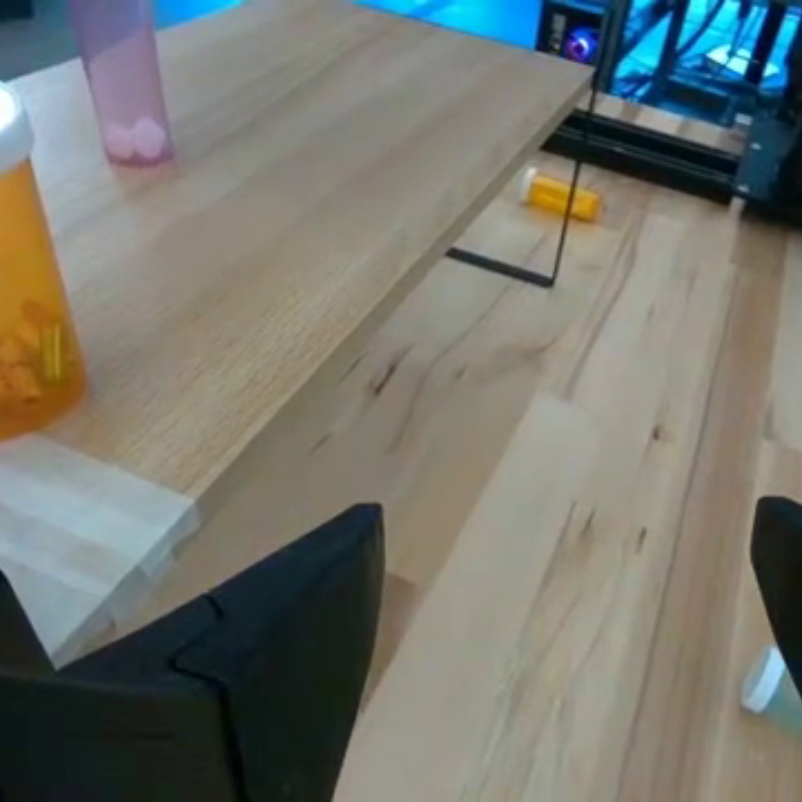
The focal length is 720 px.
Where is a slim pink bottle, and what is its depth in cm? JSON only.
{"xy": [128, 90], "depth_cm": 23.7}
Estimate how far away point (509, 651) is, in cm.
30.2
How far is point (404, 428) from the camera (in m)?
0.387
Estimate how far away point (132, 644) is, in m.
0.063
